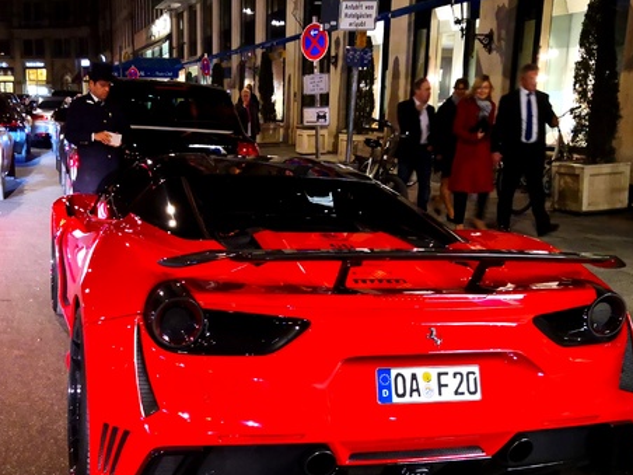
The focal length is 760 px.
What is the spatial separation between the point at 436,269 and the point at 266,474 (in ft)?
3.51

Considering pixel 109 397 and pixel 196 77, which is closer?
pixel 109 397

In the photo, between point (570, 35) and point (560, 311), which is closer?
point (560, 311)

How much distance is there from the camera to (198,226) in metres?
3.39

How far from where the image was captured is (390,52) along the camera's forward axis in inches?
782

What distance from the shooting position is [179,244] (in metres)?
3.09

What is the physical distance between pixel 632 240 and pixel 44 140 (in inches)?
733

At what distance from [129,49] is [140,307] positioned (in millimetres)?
74838

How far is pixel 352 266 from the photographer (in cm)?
275

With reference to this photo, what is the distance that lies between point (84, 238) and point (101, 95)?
4.29m

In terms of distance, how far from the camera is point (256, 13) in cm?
3137

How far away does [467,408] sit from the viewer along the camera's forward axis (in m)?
2.60

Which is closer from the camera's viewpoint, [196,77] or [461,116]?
[461,116]

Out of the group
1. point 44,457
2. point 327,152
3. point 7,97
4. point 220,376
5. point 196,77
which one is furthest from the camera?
point 196,77

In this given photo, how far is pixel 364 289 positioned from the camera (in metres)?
2.71

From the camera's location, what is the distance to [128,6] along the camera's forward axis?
72.7 metres

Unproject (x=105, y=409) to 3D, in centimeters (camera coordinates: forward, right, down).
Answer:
(254, -71, 58)

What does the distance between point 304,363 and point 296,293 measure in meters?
0.24

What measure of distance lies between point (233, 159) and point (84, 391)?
1.86 m

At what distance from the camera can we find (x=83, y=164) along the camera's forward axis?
25.5ft

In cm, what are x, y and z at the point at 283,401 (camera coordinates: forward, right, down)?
(243, -11, 52)

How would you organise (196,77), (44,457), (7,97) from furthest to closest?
(196,77) > (7,97) > (44,457)

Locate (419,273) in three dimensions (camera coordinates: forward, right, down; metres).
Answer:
(2.98, 0.40, 0.14)
